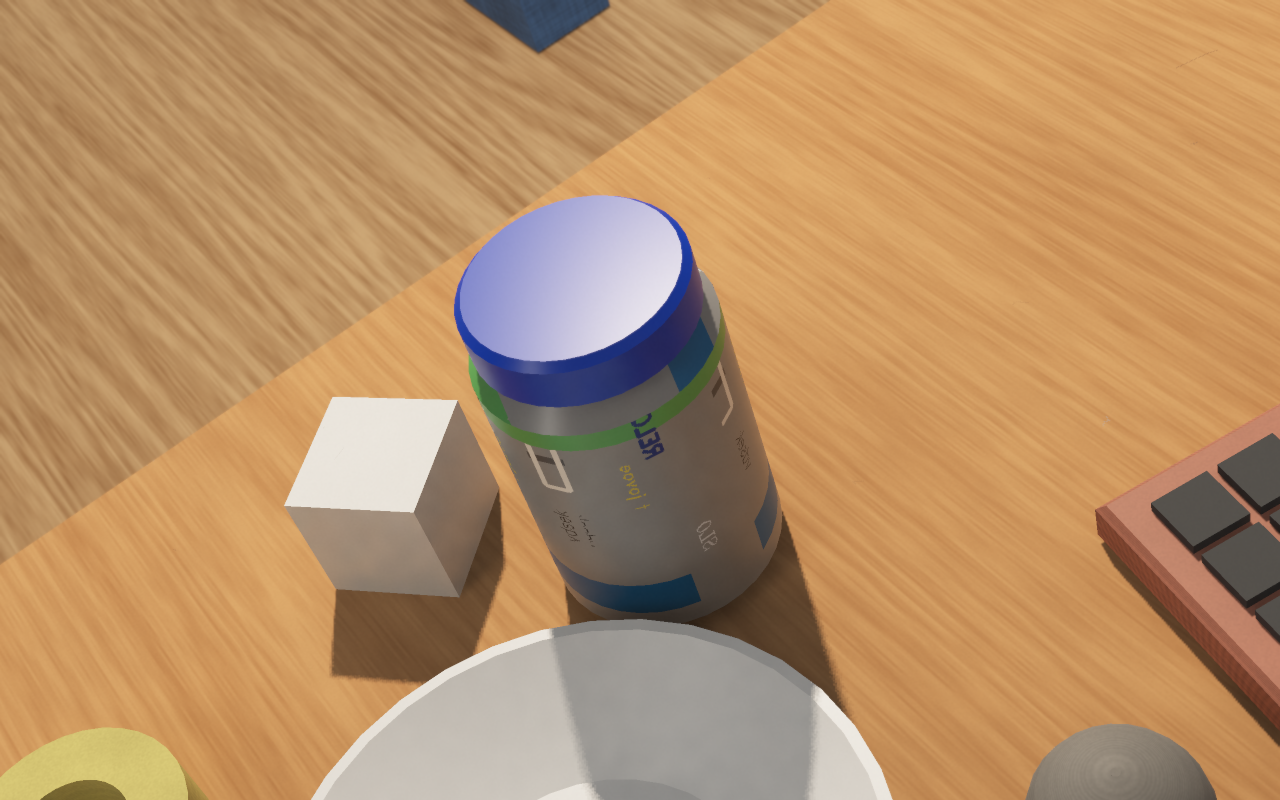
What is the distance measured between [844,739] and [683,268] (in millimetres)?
110

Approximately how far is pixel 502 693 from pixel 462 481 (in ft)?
0.228

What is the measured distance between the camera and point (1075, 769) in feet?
1.248

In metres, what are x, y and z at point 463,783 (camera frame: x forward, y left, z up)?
(0.448, 0.042, -0.092)

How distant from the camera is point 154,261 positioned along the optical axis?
2.026m

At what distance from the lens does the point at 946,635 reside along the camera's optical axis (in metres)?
0.454

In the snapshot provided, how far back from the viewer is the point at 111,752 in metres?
0.469

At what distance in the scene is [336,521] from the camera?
48.5 cm

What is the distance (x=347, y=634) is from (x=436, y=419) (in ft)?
0.207

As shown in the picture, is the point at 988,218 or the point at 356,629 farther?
the point at 988,218

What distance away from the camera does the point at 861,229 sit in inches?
21.84

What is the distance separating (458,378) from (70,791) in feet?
0.531

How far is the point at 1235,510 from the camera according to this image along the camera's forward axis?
43.7cm

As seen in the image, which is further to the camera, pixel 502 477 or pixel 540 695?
pixel 502 477

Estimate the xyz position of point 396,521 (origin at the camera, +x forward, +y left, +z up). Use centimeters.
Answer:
(47.8, 6.2, -3.1)

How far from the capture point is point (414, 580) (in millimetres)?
499

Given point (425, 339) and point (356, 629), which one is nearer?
point (356, 629)
